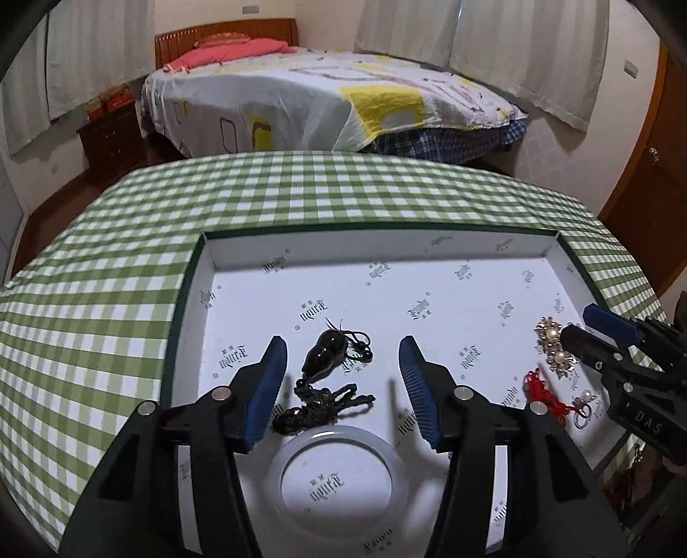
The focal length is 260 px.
<question>So how far is the white-lined tray seen at column 378, row 251 from the point at column 563, row 229? No need to be exact. Answer in a sentence.</question>
<answer>A straight line from the white-lined tray seen at column 378, row 251 to the point at column 563, row 229 would be 33 cm long.</answer>
<question>So how far is the red knotted charm seen at column 543, row 393 from the dark gourd pendant seen at column 324, row 354? No need to be exact. Answer in a sentence.</question>
<answer>A straight line from the red knotted charm seen at column 543, row 393 to the dark gourd pendant seen at column 324, row 354 would be 15 cm long.</answer>
<question>So how far is the point at column 496, row 365 from the point at column 396, row 86? No need to be exact. Answer in a sentence.</question>
<answer>A straight line from the point at column 496, row 365 to the point at column 396, row 86 would be 52 cm long.</answer>
